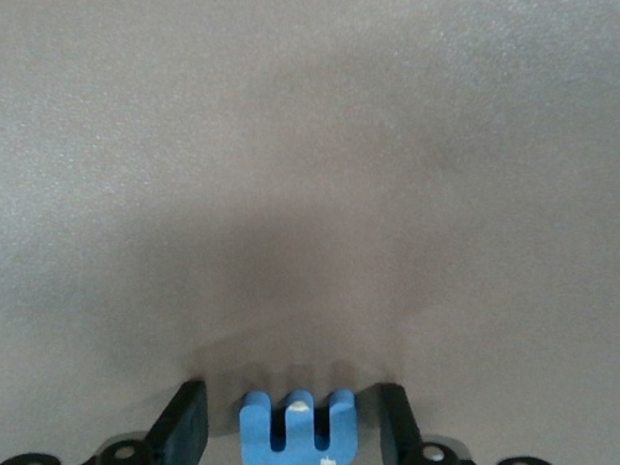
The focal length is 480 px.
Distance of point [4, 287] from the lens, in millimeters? 146
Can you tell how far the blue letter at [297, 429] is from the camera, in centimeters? 14.6
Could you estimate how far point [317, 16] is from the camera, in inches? 5.1
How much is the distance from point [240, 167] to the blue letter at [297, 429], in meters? 0.081
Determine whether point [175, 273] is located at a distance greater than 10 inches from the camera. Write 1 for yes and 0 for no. 0
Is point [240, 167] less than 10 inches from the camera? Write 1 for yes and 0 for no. 1
